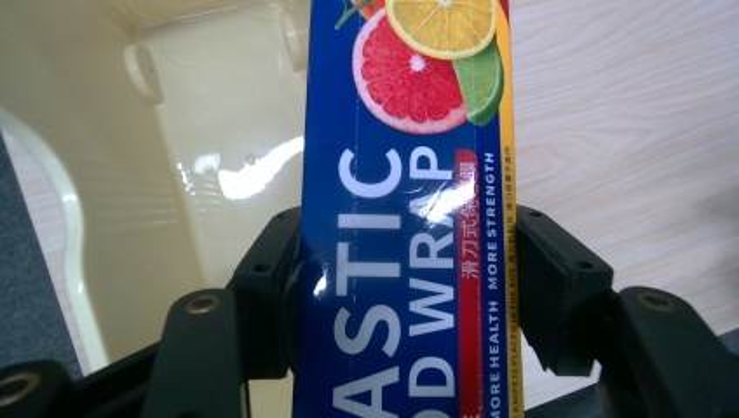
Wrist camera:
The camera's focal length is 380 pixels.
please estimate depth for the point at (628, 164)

Approx. 40.7 centimeters.

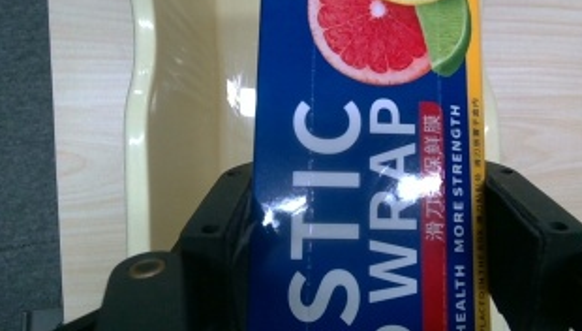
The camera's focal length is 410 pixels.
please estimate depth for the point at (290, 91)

Approx. 9.2 centimeters.

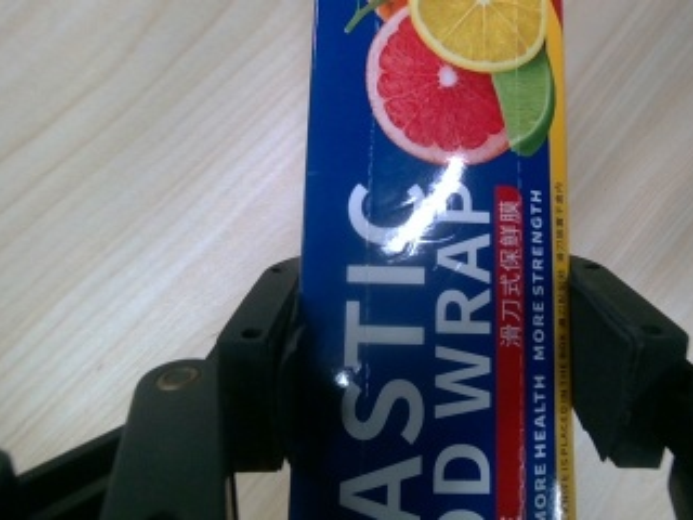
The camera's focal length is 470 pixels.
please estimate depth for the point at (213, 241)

Approx. 20.3 centimeters.

